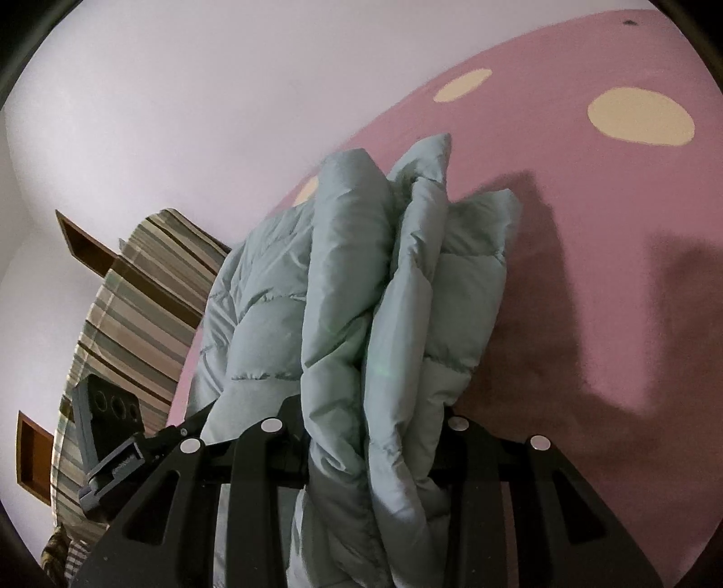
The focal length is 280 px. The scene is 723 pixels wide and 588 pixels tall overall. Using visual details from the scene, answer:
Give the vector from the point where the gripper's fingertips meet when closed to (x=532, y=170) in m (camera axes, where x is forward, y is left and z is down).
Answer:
(0.022, -0.118, -0.131)

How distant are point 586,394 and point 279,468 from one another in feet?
0.376

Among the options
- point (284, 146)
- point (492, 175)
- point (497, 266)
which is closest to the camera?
point (497, 266)

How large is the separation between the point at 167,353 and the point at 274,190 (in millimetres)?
726

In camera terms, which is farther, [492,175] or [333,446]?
[492,175]

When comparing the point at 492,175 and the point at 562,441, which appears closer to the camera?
the point at 562,441

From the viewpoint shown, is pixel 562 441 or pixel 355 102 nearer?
pixel 562 441

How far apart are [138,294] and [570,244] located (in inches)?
47.33

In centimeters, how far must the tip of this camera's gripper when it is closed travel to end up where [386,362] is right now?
6.0

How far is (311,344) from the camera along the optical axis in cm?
8.4

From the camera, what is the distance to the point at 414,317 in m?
0.077

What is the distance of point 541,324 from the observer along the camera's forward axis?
0.360ft

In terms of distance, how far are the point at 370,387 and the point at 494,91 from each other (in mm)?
352

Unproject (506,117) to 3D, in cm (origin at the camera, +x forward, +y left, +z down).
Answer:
(19.4, -13.8, -18.0)

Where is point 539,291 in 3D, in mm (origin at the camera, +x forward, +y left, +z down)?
(117, -88, -7)

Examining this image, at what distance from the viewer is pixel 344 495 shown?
63 millimetres

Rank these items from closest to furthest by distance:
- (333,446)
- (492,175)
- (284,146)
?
(333,446) → (492,175) → (284,146)

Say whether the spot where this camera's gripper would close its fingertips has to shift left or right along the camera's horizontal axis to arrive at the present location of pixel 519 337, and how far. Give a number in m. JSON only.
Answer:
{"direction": "right", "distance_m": 0.073}

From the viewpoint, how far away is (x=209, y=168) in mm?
753

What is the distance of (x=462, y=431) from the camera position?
0.072m

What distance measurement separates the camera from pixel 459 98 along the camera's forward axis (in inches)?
10.95

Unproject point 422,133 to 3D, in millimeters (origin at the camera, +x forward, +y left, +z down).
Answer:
(301, -77, -222)

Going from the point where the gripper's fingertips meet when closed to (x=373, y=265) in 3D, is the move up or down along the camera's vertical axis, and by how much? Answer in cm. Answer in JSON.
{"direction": "up", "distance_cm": 5.0}

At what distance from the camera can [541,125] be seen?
0.517ft

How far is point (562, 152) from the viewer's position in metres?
0.135

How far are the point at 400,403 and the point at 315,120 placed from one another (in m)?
0.715

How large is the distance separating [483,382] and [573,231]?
3.75 inches
